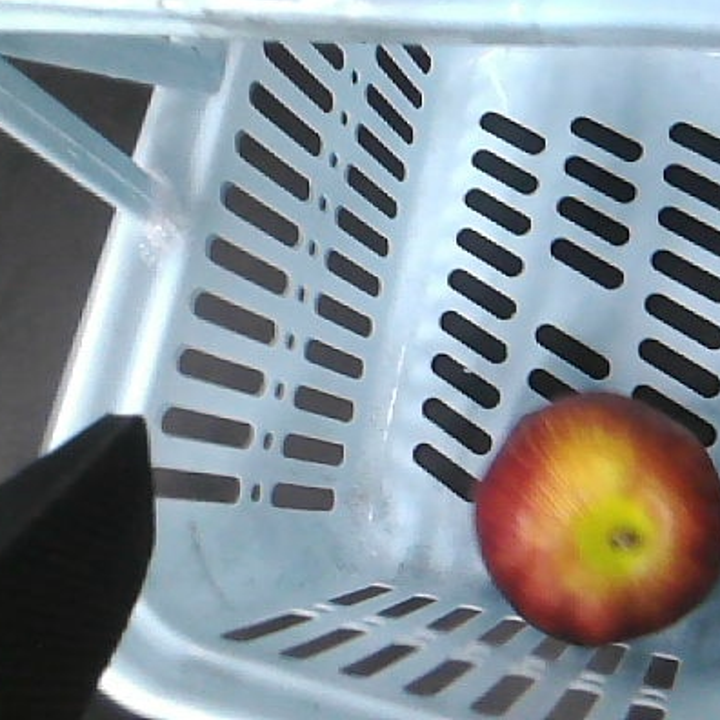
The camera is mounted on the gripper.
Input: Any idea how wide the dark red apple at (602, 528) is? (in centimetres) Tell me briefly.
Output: Maybe 7.5 centimetres.
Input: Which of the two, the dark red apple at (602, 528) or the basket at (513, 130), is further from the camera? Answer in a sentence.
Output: The basket sits farther back.
